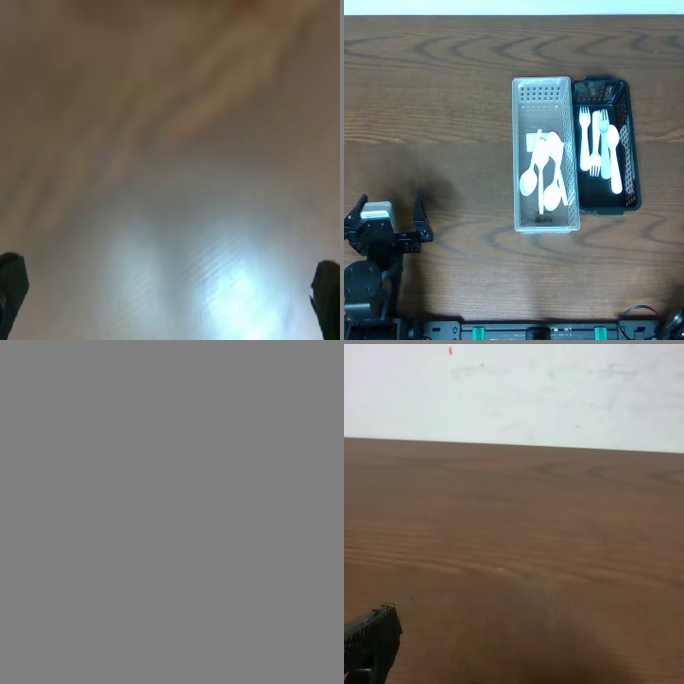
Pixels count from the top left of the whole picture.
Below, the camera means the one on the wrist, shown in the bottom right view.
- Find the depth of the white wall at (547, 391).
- Around 537 mm.
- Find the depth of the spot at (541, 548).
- Around 364 mm.
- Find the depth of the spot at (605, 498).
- Around 450 mm.
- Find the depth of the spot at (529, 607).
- Around 296 mm.
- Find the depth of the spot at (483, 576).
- Around 331 mm.
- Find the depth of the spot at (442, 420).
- Around 601 mm.
